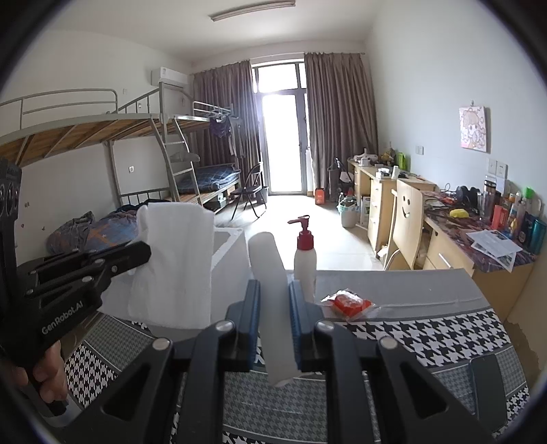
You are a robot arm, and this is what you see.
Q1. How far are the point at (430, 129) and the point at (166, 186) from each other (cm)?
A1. approx 364.5 centimeters

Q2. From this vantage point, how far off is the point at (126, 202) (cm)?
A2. Maybe 217.1 centimeters.

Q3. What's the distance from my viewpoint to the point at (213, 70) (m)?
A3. 3.017 meters from the camera.

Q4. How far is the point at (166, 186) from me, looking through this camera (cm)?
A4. Approximately 308.2 centimeters.

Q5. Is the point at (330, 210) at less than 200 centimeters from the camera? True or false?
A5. False.

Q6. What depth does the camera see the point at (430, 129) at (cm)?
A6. I'd say 132.5 centimeters.

